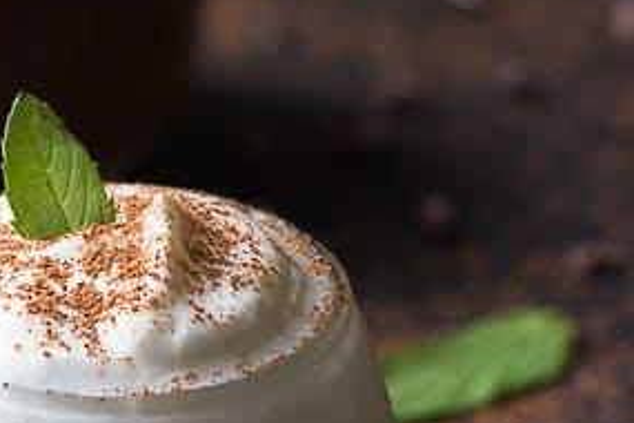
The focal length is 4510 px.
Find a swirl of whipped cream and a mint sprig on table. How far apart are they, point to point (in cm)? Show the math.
Swirl of whipped cream: pixel (114, 372), depth ≈ 51.9 cm
Mint sprig on table: pixel (479, 364), depth ≈ 64.2 cm
Difference across the image ≈ 5.7 cm
Depth difference = 64.2 - 51.9 = 12.3 cm
Total distance = √(difference across the image² + depth difference²) = √(5.7² + 12.3²) = 13.6 cm
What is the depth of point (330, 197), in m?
0.69
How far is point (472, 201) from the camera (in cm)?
69.0
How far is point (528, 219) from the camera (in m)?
0.69
